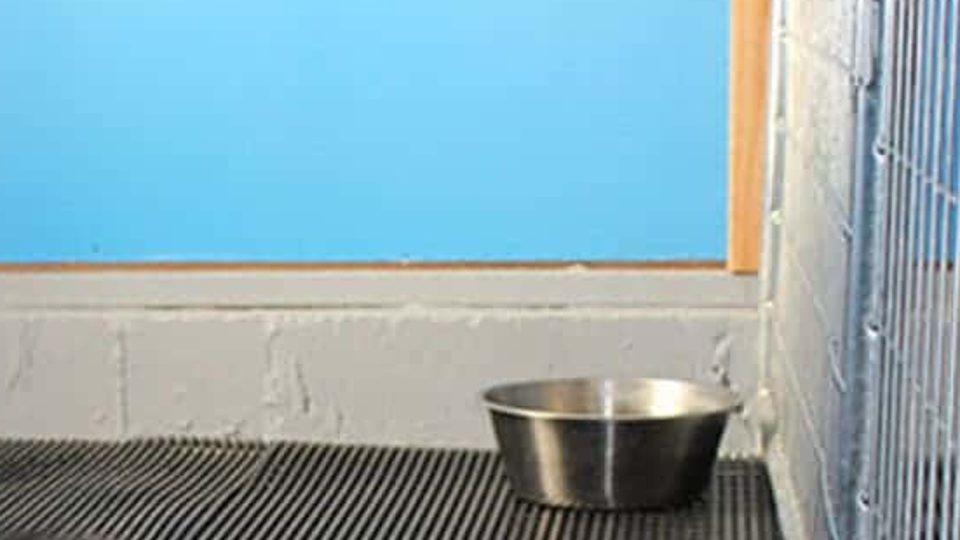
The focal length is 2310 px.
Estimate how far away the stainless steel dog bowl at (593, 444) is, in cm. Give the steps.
Endpoints: (484, 403), (735, 403)
Real size ≈ 39.7 cm
Size in the image = 735 − 484 = 251 px
Distance from the camera = focal length × real size / size in the image = 2310 × 39.7 / 251 = 365.4 cm
